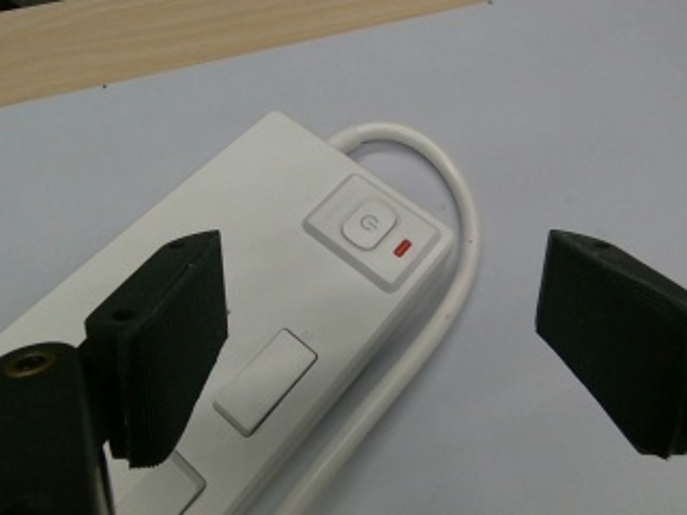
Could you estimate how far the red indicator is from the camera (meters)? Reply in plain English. The camera depth at the red indicator is 0.150 m.
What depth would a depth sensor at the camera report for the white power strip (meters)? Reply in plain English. The white power strip sits 0.136 m from the camera.
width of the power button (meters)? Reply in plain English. The power button is approximately 0.017 m in width.
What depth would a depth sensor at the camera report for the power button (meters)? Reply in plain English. In camera coordinates, the power button has a depth of 0.154 m.
